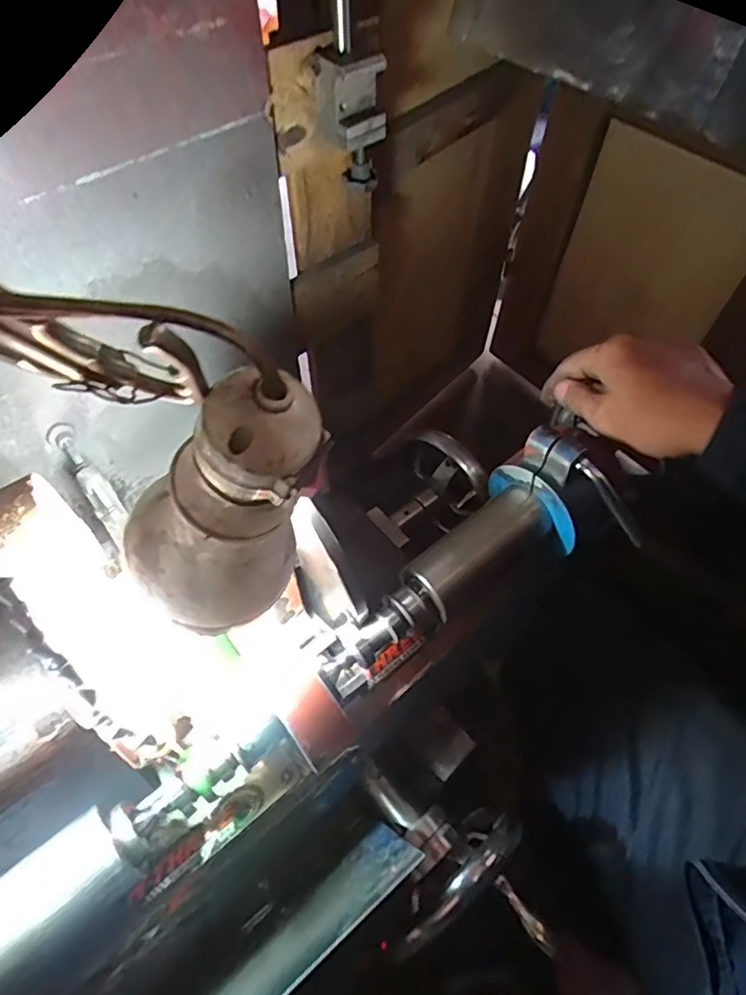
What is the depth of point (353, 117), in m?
0.517
